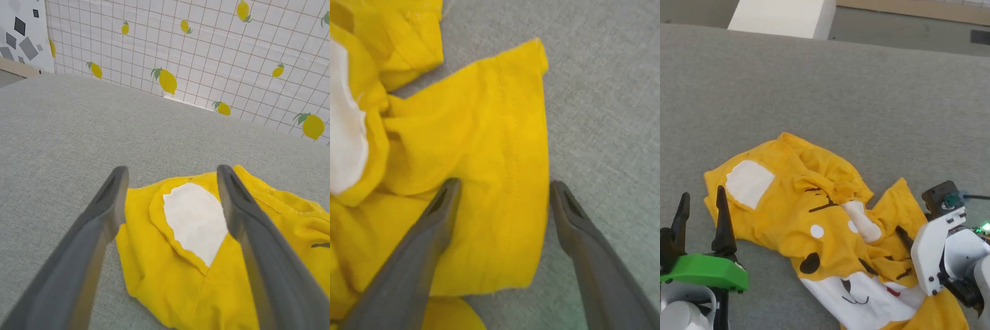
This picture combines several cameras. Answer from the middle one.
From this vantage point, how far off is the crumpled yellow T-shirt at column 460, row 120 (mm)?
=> The range from the camera to the crumpled yellow T-shirt at column 460, row 120 is 103 millimetres.
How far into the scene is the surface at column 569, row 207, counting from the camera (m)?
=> In camera coordinates, the surface at column 569, row 207 has a depth of 0.088 metres.
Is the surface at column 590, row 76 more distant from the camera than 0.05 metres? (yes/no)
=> yes
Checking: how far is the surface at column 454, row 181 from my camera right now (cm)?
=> The surface at column 454, row 181 appears at a camera distance of 9.9 centimetres.
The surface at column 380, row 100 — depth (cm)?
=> The z-distance from the camera to the surface at column 380, row 100 is 9.8 centimetres.
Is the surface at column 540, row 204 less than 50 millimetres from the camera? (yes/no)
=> no
